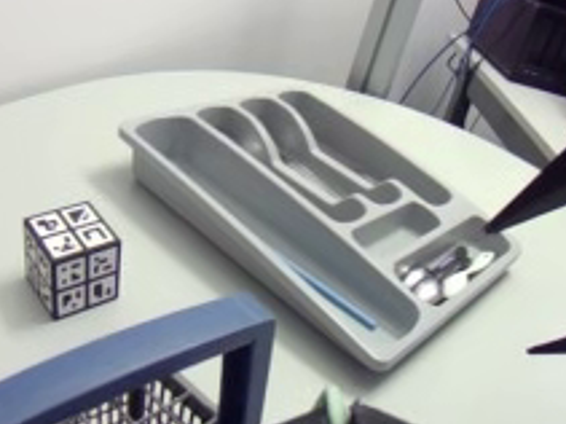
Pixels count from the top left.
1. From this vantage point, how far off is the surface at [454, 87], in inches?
~58.8 inches
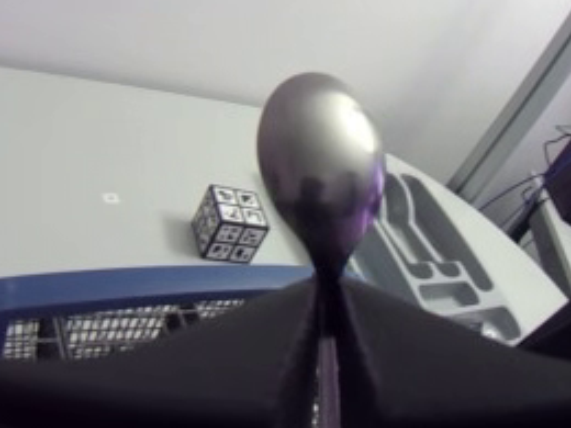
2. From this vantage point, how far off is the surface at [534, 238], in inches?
~55.7 inches
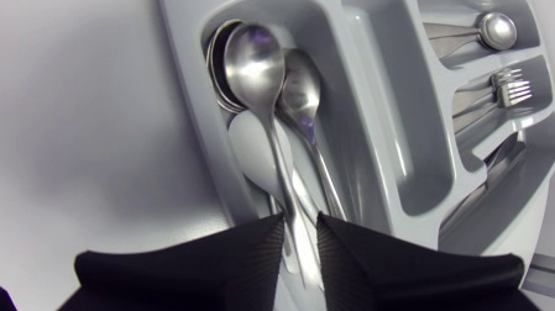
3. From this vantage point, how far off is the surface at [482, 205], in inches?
~7.8 inches
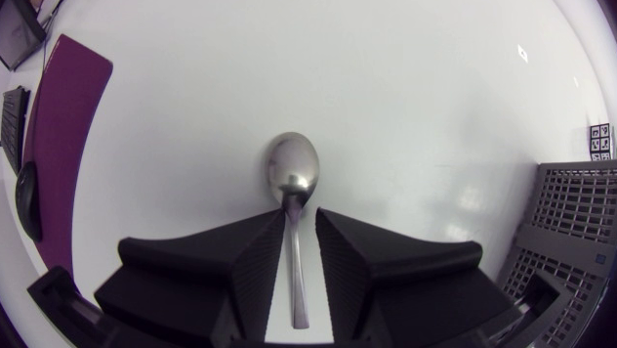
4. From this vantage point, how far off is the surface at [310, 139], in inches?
~4.9 inches
